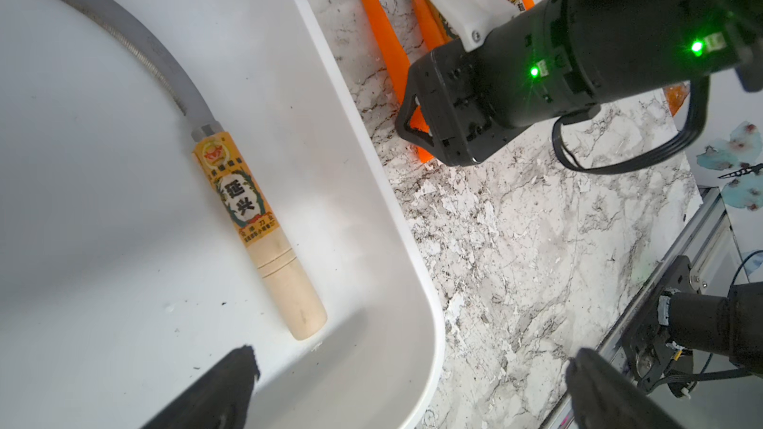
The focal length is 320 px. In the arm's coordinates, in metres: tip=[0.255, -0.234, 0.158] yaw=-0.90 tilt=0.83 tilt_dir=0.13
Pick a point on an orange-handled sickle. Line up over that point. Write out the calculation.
Orange-handled sickle: pixel (387, 41)
Where the gripper would land: (308, 305)
Offset right in the image: about 0.053 m
Offset up in the image: about 0.191 m
Image right, in the arm's axes = (cos(yaw), sin(yaw)) = (cos(-0.90), sin(-0.90)) = (0.622, -0.783)
Image up, in the arm's axes = (-sin(yaw), cos(yaw)) = (0.783, 0.622)
Move = offset right * image right + offset up * image up = 0.053 * (0.622, -0.783) + 0.191 * (0.783, 0.622) = (0.183, 0.077) m
Target = tip + move = (0.255, -0.234) + (0.183, 0.077) = (0.438, -0.157) m
Length of the move = sqrt(0.183^2 + 0.077^2) = 0.199 m
Lined up already (within 0.02 m)? 0.199 >= 0.02, so no
